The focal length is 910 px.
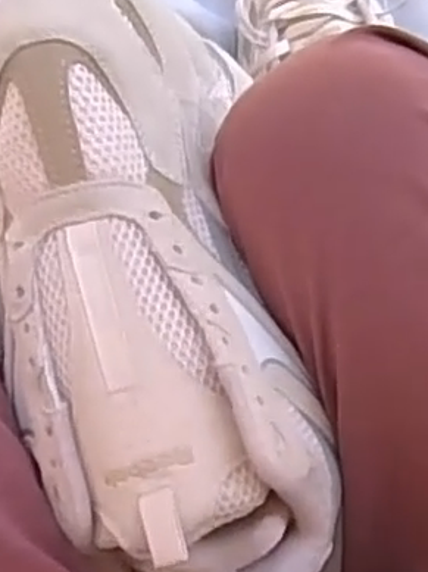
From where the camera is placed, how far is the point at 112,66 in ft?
1.05

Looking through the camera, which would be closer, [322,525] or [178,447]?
[178,447]

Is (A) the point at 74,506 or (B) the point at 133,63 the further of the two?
(B) the point at 133,63

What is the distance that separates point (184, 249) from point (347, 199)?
5.8 cm

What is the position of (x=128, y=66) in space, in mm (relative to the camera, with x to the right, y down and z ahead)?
(-30, -77, 327)

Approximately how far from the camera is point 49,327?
1.002 feet

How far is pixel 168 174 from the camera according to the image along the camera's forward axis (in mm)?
328

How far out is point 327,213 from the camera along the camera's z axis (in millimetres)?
302

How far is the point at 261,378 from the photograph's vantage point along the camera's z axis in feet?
0.99

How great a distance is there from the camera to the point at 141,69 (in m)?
0.33

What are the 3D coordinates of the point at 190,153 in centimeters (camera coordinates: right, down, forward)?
(-0.9, -4.9, 34.3)

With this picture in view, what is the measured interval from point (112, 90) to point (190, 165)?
0.132 ft

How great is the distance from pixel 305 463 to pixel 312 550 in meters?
0.04

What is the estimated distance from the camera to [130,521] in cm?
28.8

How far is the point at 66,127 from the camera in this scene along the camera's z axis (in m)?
0.31

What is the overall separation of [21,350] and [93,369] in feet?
0.10

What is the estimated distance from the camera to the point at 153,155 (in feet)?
1.07

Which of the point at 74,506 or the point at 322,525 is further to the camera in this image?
the point at 322,525

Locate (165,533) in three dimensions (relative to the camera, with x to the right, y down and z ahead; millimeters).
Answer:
(-15, 76, 280)

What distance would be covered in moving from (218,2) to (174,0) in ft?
0.24

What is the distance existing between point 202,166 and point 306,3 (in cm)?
37.3
